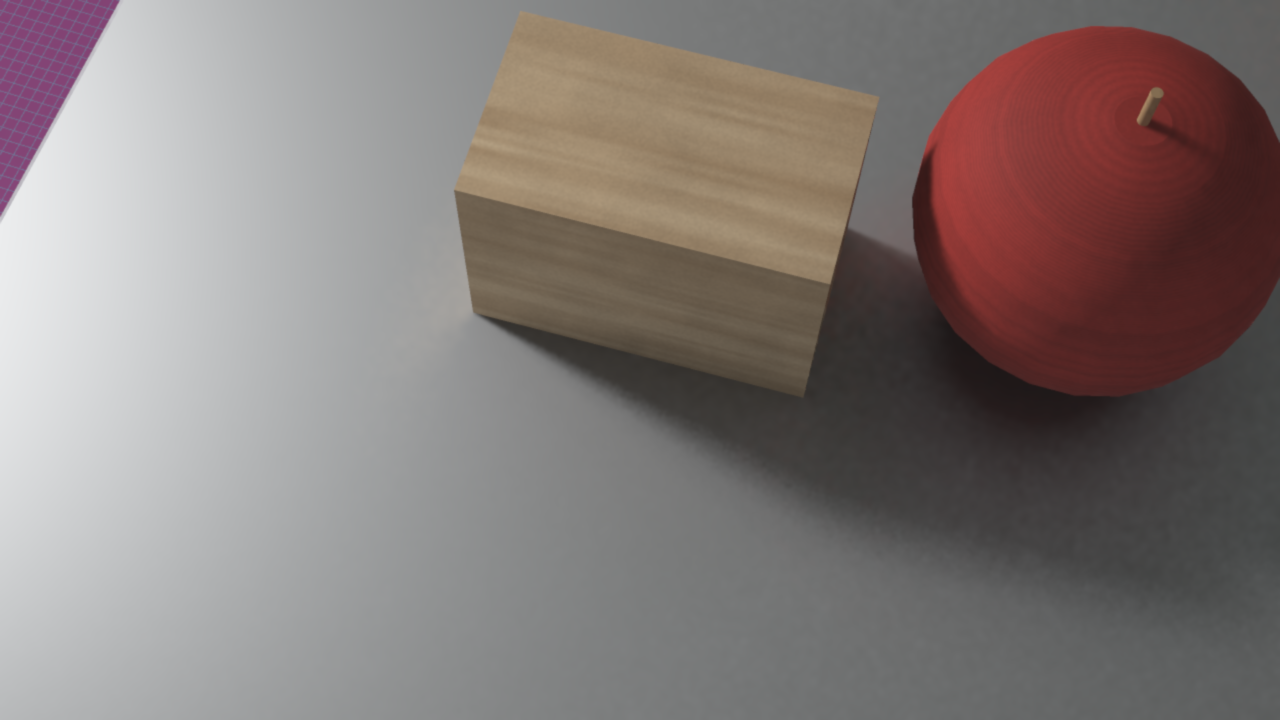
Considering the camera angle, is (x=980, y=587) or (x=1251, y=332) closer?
(x=980, y=587)

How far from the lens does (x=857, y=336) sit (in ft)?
1.40

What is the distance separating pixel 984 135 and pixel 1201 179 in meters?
0.04

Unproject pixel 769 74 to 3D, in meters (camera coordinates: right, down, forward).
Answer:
(0.028, -0.061, 0.389)

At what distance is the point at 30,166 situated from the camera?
17.50 inches

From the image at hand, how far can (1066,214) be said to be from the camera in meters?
0.36

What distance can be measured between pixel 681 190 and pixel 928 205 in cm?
5.5

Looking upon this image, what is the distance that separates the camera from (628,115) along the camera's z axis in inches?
15.14

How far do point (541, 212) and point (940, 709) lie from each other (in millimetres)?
136

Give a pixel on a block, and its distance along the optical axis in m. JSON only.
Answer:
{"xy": [660, 201], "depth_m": 0.376}

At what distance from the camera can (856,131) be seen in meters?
0.38

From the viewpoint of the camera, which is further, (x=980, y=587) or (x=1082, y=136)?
(x=980, y=587)

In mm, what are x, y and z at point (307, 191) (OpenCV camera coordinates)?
(-81, -41, 442)

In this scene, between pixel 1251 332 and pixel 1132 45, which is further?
pixel 1251 332

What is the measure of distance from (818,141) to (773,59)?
0.08 m

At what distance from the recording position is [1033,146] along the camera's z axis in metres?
0.37

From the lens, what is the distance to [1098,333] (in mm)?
370

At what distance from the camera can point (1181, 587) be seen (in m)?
0.40
